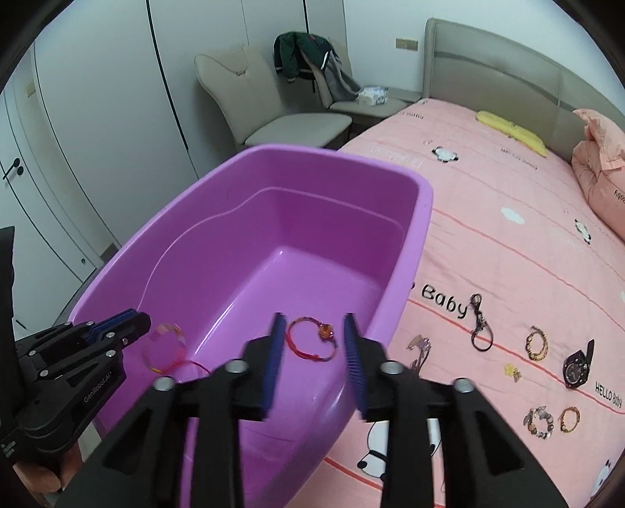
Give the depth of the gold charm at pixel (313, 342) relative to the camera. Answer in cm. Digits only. 30.9
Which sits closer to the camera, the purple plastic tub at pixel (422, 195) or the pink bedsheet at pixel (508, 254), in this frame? purple plastic tub
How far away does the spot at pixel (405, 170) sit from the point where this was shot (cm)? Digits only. 23.1
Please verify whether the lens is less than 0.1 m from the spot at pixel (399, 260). no
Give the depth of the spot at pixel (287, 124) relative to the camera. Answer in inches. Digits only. 36.6
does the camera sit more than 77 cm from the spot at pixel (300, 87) yes
